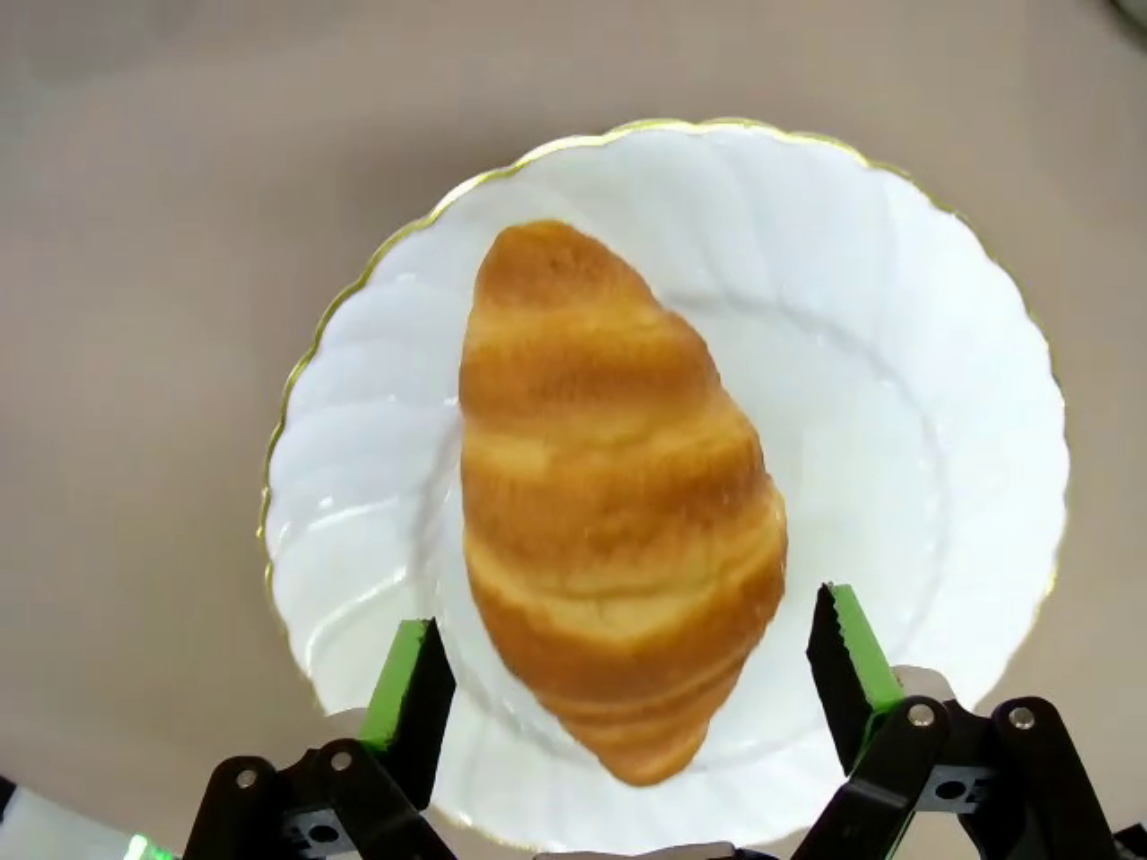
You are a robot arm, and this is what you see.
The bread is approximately 2.6 in in width.
